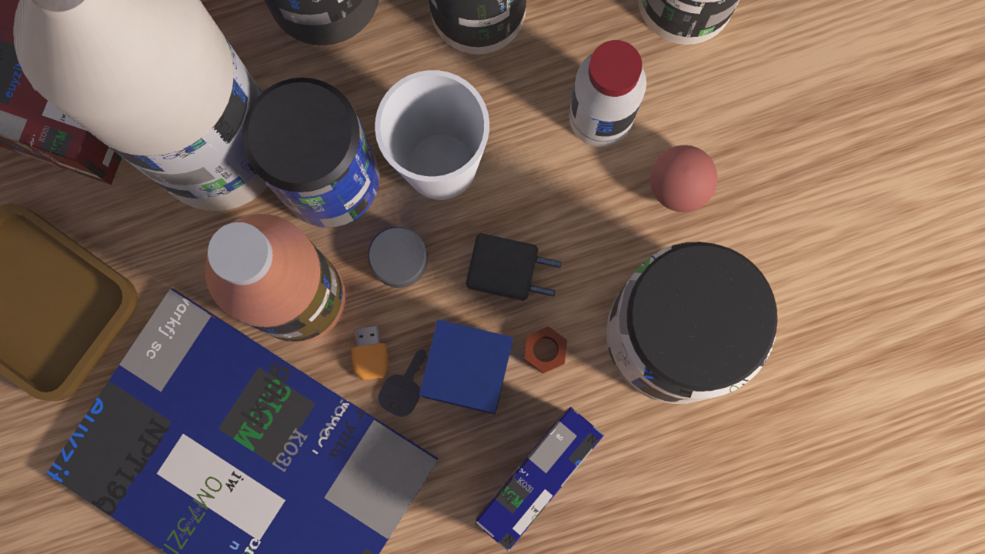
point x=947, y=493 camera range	786 mm
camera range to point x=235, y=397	787 mm
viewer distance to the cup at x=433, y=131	811 mm
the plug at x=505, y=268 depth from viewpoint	795 mm
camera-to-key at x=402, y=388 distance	795 mm
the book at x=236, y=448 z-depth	783 mm
